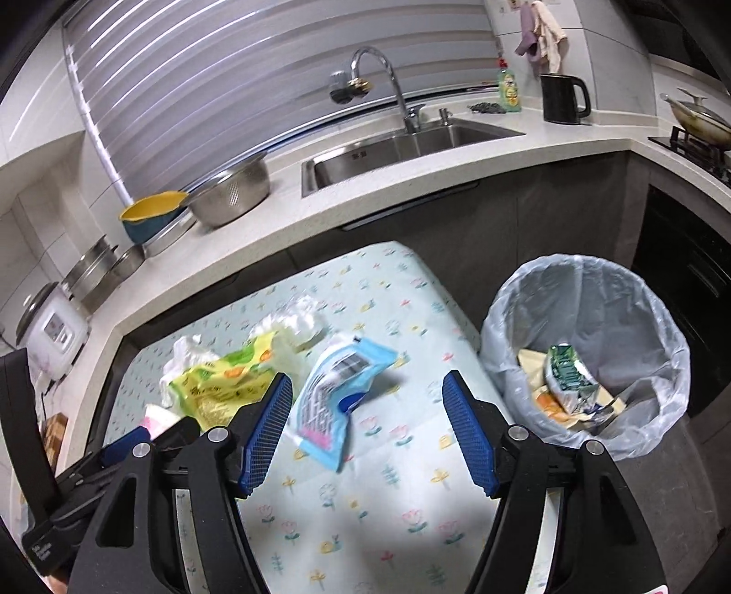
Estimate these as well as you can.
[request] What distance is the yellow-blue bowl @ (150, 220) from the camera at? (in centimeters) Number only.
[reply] 67.1
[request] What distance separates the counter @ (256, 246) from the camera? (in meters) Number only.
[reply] 0.488
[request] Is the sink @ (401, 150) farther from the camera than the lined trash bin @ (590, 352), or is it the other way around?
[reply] sink
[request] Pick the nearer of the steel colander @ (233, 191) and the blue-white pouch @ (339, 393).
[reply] blue-white pouch
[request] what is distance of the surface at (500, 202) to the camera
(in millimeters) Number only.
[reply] 545
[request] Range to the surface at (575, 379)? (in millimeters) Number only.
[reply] 324
